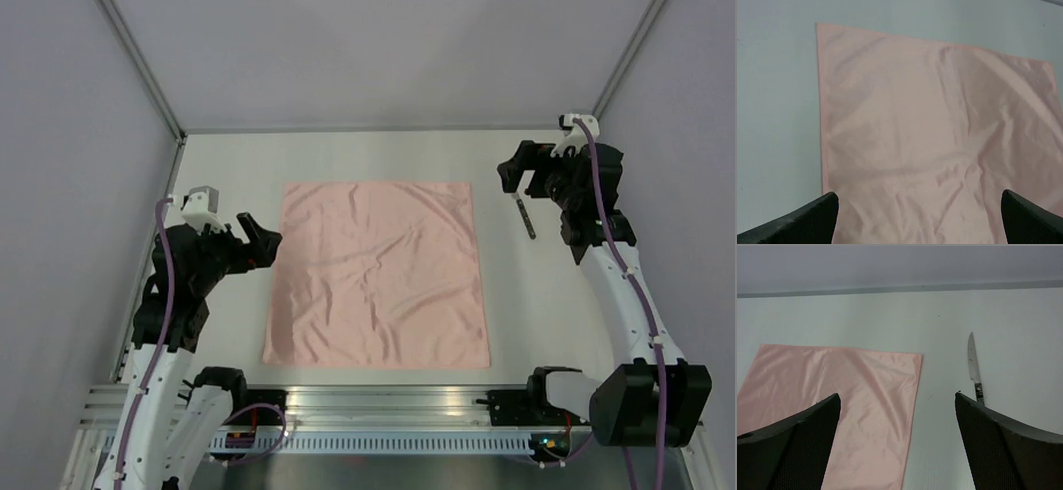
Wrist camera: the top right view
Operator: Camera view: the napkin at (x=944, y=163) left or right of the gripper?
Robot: Going by the photo, right.
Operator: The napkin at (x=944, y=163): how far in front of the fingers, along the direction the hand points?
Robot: The napkin at (x=944, y=163): 0.190 m.
